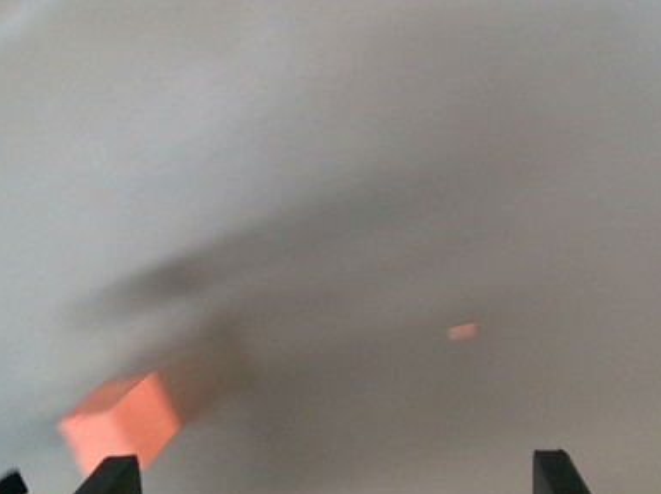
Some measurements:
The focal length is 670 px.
Please tell me the depth of the orange block at (127, 417) as seen from the camera.
Options: 0.55 m | 0.15 m | 0.08 m | 0.29 m
Answer: 0.55 m
what's the side-to-side gap from the fingers to the orange block at (127, 417)
Options: left: 0.20 m | right: 0.20 m
Answer: left: 0.20 m
